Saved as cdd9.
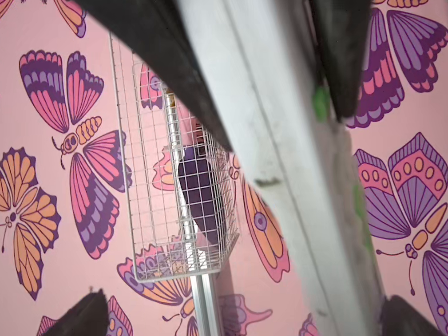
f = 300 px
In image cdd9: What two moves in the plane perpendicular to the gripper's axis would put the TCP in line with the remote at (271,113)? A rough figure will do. The offset is 1 cm to the right and 7 cm up.
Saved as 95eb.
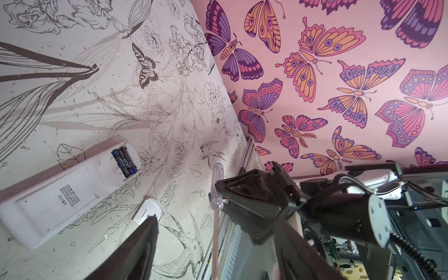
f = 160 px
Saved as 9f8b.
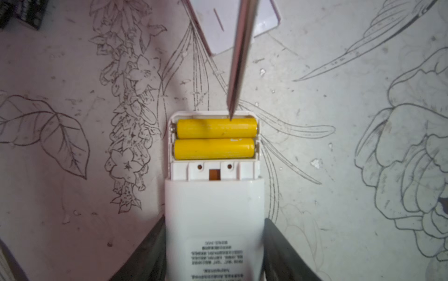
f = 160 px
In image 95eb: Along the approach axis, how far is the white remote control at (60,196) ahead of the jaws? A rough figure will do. 8 cm or so.
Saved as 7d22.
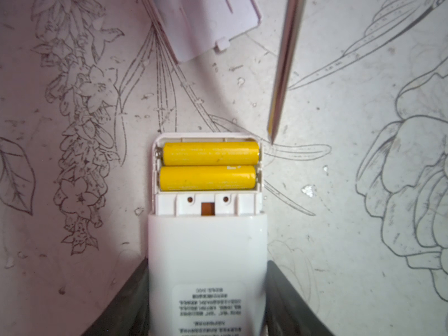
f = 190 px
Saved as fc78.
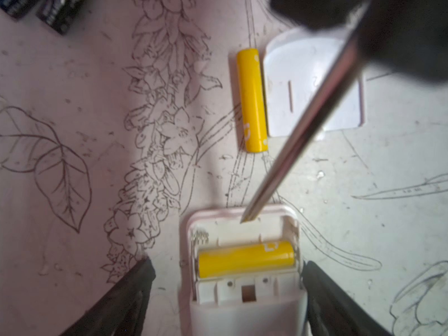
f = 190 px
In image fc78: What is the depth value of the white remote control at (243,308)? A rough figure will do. Depth: 8 cm.
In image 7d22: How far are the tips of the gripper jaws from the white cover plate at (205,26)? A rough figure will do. Around 12 cm, I'd say.
